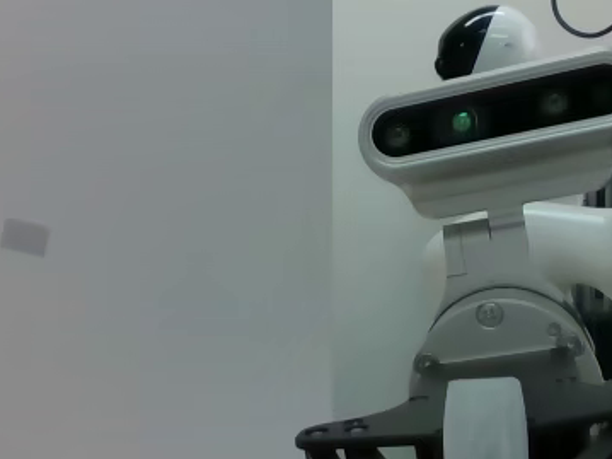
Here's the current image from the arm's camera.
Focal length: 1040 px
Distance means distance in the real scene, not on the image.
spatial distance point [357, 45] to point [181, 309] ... 76.2 inches
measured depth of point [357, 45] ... 99.6 inches
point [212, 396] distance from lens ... 26.4 inches
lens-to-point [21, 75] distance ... 26.2 inches
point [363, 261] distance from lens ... 95.6 inches
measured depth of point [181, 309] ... 26.4 inches
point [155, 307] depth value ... 26.3 inches
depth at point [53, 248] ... 26.3 inches
